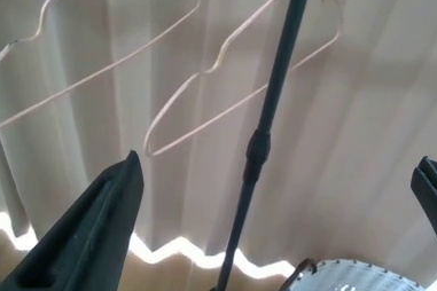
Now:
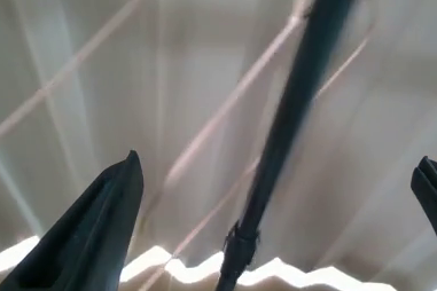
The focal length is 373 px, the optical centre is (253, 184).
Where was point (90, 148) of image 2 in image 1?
[138, 135]
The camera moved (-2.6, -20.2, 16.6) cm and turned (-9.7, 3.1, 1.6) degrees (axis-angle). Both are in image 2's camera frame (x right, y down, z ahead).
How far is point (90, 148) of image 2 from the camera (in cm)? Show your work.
Match in image 1: (138, 135)
Lens distortion: small
Corrected for the turn = (138, 135) rotated by (9.7, -3.1, -1.6) degrees = (108, 71)
Shift in y = 71 - 148 = -77 px
Pixels from centre = 71 - 184 = -113 px
Depth = (focal length * move down - pixels from centre * move ahead) / shift = (373 * (-20.2) - (-113) * 16.6) / (-77) = (-7534.6 - (-1875.8)) / (-77) = -5658.8 / (-77) = 73.5 cm
